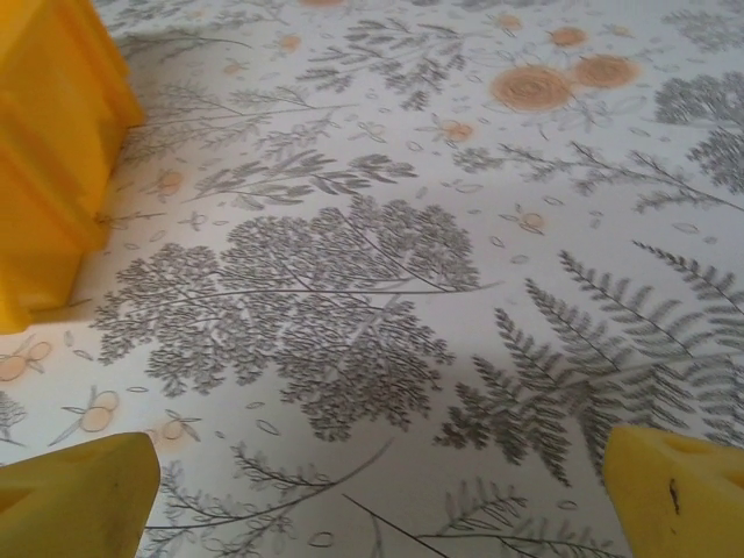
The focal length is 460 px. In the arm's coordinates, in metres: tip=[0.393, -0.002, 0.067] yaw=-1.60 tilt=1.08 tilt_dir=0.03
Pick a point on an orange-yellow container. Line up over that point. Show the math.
Orange-yellow container: pixel (52, 152)
Going straight down, the gripper lands at: (398, 502)
Offset right in the picture ≈ -0.123 m
Offset up in the picture ≈ 0.114 m
Picture right, in the arm's axes = (cos(yaw), sin(yaw)) = (cos(-1.60), sin(-1.60)) = (-0.029, -1.000)
Picture up, in the arm's axes = (-sin(yaw), cos(yaw)) = (1.000, -0.029)
Move = offset right × picture right + offset up × picture up = -0.123 × (-0.029, -1.000) + 0.114 × (1.000, -0.029) = (0.118, 0.120) m
Target = tip + move = (0.393, -0.002) + (0.118, 0.120) = (0.511, 0.118) m
Distance to move = √(0.118² + 0.120²) = 0.168 m
Lined up before moving (within 0.02 m)? 0.168 ≥ 0.02, so no
